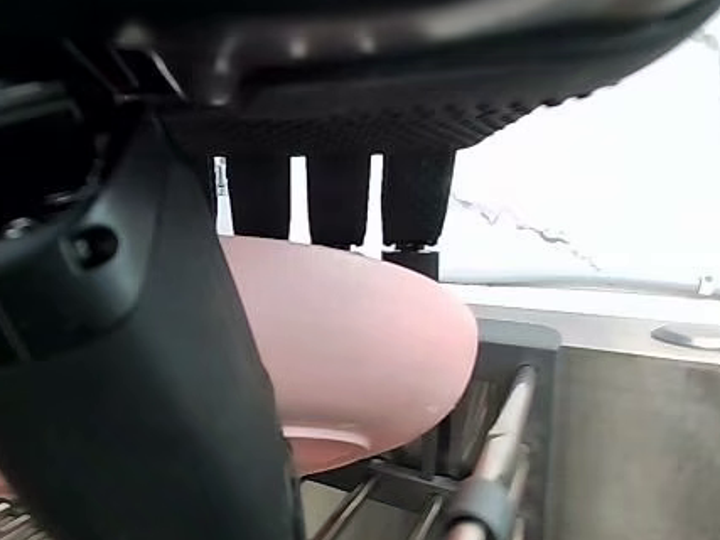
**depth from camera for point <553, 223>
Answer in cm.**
roughly 34.0 cm

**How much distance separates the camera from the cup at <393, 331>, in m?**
roughly 0.094 m

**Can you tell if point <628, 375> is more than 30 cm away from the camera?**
no

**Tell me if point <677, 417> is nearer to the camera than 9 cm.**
no

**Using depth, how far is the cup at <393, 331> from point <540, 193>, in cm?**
roughly 27.7 cm

